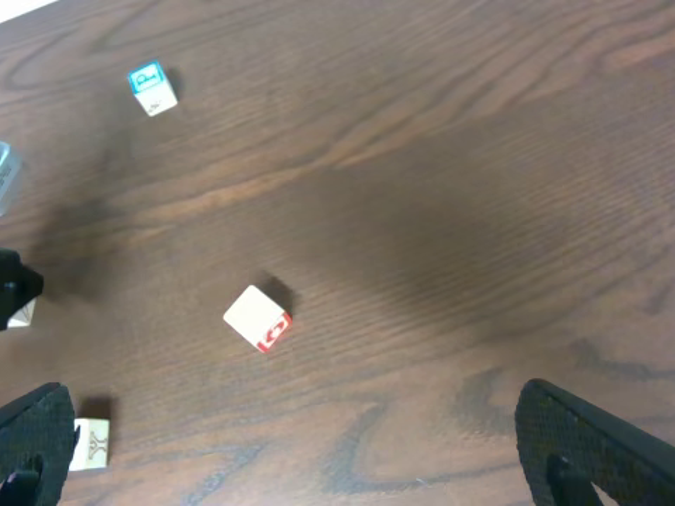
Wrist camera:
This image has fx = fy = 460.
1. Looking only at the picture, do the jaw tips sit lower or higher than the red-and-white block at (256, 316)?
Lower
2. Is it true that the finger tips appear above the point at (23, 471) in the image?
Yes
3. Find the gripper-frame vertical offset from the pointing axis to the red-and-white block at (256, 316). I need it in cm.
9.3 cm down
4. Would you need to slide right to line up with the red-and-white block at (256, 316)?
No
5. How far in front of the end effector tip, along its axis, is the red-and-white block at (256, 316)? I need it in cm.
Roughly 18.3 cm
